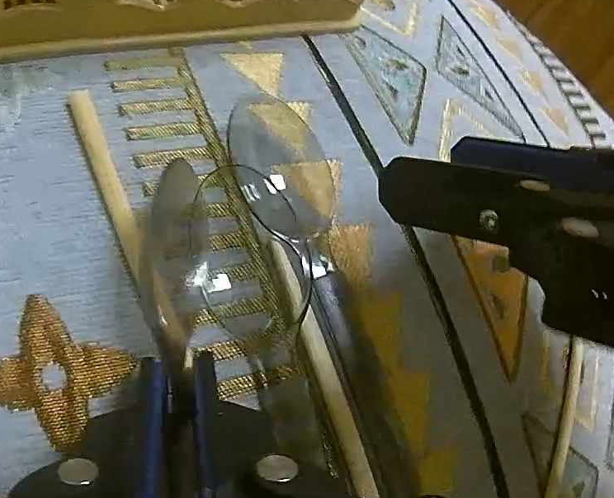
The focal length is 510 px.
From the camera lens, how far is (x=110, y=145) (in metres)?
0.149

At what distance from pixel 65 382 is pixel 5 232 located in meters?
0.047

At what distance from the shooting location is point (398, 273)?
0.572ft

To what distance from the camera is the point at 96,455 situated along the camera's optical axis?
0.079 meters

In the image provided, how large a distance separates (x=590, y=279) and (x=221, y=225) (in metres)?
0.108

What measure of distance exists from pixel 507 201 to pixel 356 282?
6.7cm

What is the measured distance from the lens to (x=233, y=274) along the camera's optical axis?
0.148m

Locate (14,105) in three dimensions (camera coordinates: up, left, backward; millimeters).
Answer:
(48, 93, -141)

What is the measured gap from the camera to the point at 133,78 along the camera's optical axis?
0.164 m

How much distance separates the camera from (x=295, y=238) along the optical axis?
0.162m

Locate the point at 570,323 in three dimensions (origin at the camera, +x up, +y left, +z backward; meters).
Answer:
(-0.013, -0.048, -0.082)

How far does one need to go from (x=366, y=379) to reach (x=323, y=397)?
1.6cm

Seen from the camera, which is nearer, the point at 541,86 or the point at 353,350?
the point at 353,350

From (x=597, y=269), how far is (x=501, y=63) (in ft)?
0.788

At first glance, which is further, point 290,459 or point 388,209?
point 388,209

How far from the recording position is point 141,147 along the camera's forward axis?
15.4 cm

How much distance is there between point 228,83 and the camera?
179 millimetres

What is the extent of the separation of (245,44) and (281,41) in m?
0.017

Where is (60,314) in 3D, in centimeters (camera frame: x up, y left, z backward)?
(-1.8, 6.4, -12.2)

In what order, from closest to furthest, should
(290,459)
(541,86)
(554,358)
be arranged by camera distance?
1. (290,459)
2. (554,358)
3. (541,86)

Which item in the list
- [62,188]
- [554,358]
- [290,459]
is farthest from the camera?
[554,358]

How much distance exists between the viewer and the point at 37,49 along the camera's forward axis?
0.488ft
